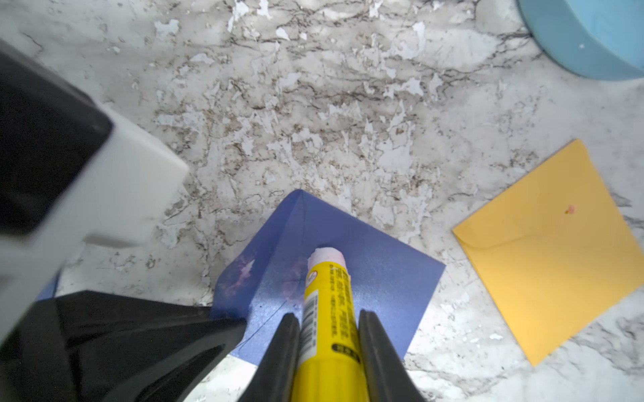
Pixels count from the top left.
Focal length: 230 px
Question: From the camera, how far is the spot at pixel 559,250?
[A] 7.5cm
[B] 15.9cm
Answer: [B] 15.9cm

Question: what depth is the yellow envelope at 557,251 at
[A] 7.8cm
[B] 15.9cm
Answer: [B] 15.9cm

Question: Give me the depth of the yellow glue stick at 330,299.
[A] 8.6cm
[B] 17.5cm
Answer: [A] 8.6cm

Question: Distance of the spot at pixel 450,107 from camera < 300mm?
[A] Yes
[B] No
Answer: [A] Yes

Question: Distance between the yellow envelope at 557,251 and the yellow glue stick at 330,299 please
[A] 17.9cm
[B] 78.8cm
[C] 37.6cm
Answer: [A] 17.9cm

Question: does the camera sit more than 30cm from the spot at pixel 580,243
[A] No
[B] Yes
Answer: [A] No

